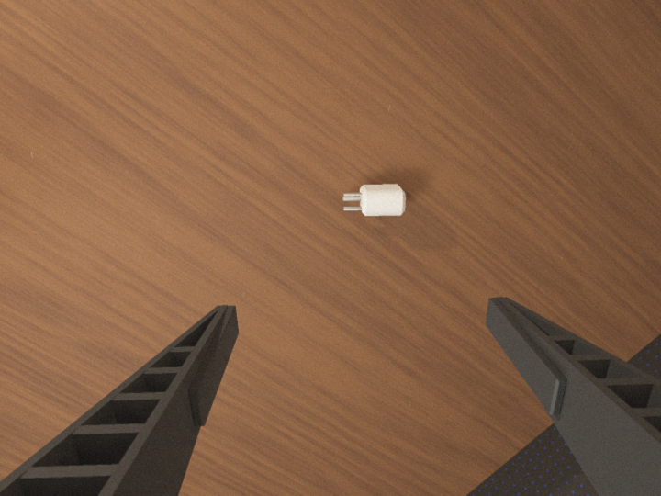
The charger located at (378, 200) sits 340 mm from the camera.
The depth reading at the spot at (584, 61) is 340 mm.
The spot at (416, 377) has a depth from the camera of 447 mm.
